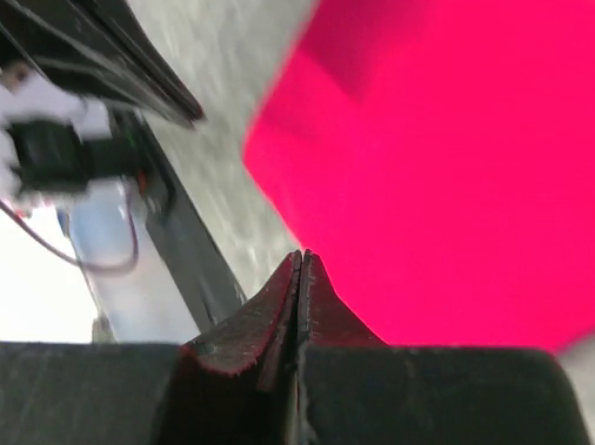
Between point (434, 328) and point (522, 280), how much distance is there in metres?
0.06

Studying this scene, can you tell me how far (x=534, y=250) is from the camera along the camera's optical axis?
207mm

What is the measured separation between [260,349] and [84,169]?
0.52 m

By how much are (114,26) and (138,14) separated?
369 millimetres

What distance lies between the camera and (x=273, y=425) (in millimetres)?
65

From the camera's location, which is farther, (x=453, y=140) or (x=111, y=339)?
(x=111, y=339)

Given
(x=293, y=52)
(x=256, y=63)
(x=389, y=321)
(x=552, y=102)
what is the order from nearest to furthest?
(x=552, y=102)
(x=389, y=321)
(x=293, y=52)
(x=256, y=63)

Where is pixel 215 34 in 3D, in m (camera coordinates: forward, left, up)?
(0.393, 0.070, 0.161)

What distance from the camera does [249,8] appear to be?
34.7 cm

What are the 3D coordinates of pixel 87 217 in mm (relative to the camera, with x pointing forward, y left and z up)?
(898, 400, 10)

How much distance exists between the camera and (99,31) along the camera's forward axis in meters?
0.19

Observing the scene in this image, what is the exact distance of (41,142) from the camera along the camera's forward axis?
19.44 inches

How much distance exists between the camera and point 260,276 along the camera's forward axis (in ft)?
1.37

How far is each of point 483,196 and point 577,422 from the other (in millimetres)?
206

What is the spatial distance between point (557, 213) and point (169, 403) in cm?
20.2

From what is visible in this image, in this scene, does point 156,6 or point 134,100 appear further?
point 156,6

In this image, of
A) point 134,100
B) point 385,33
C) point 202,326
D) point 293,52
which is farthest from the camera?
point 202,326

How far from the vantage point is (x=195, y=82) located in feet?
1.45

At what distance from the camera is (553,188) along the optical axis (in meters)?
0.19

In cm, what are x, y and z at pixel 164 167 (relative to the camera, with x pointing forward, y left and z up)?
(54.0, 15.4, 6.4)

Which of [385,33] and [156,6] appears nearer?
[385,33]

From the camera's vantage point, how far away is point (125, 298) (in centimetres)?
79.9

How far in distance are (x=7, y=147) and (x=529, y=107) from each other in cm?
48.4
